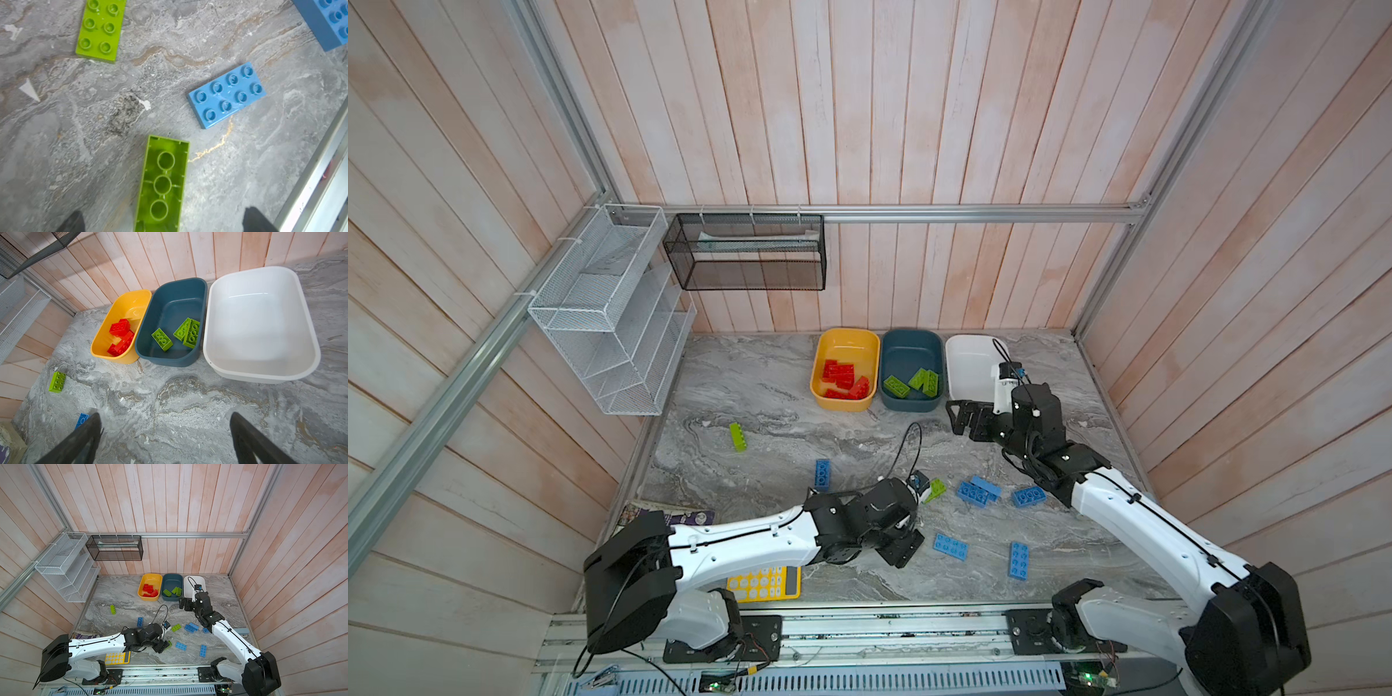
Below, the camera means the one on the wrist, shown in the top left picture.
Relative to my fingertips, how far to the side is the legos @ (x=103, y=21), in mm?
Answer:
That's 52 millimetres to the left.
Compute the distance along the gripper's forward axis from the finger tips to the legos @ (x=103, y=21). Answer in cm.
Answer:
12.8 centimetres along the approach axis.
